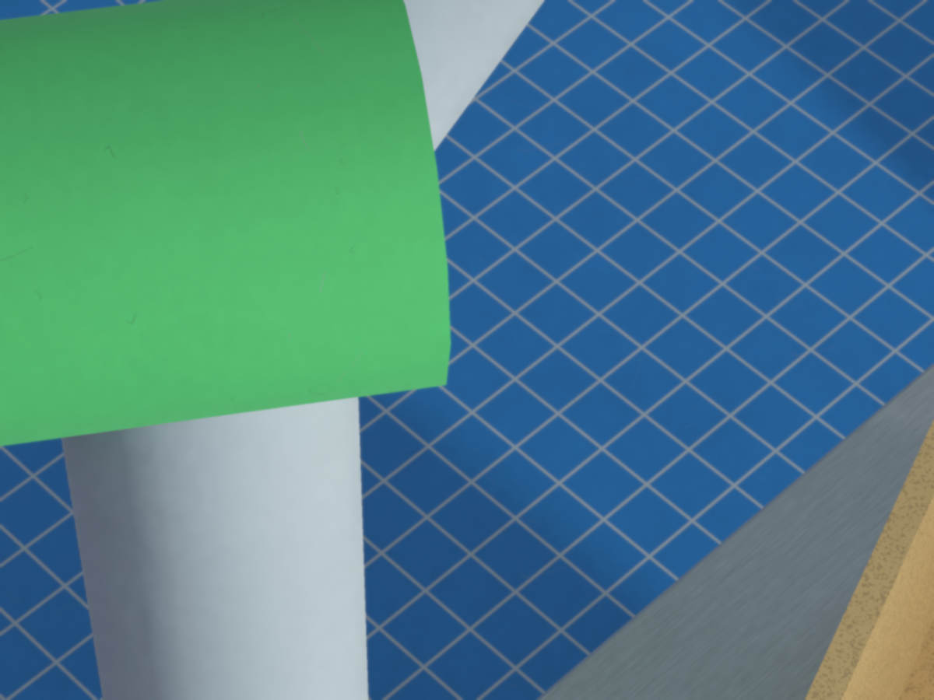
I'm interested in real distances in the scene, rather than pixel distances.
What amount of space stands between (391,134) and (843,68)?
5.572ft

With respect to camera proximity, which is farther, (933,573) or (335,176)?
(933,573)

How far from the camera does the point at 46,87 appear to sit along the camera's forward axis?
604 millimetres

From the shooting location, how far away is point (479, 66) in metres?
0.751

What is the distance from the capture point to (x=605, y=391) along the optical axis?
2.070 m

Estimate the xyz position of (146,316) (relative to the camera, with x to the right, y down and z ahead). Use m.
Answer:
(-0.065, -0.007, 0.603)

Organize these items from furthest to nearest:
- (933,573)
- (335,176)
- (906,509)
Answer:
1. (933,573)
2. (906,509)
3. (335,176)

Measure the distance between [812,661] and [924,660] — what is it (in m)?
0.043

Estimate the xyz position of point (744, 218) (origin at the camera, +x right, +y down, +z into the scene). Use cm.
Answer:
(20.2, -9.6, 217.1)

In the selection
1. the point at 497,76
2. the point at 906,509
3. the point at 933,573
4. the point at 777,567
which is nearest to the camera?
the point at 906,509

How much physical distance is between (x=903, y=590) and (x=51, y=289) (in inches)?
18.52

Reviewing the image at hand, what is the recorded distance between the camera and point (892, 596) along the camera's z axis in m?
0.969

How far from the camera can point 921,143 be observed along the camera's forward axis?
2219 mm

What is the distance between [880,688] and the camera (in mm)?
1043

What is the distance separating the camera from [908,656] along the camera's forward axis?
110.3cm

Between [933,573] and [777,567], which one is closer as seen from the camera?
[933,573]

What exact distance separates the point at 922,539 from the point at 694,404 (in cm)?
106.5

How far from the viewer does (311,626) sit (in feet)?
2.361

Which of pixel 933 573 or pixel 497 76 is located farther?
pixel 497 76

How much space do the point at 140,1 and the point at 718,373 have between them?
1.843ft

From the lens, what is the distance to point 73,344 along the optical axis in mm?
604

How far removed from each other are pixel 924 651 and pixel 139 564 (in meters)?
0.520

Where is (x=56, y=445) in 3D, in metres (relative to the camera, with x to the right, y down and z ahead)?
(-0.281, 0.065, 2.036)
